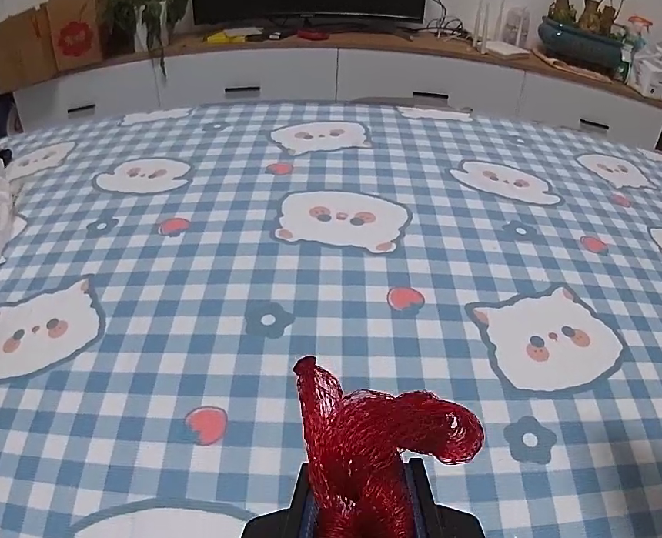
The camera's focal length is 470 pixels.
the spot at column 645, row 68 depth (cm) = 126.0
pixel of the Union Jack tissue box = not in view
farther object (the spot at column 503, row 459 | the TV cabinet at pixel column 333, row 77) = TV cabinet at pixel column 333, row 77
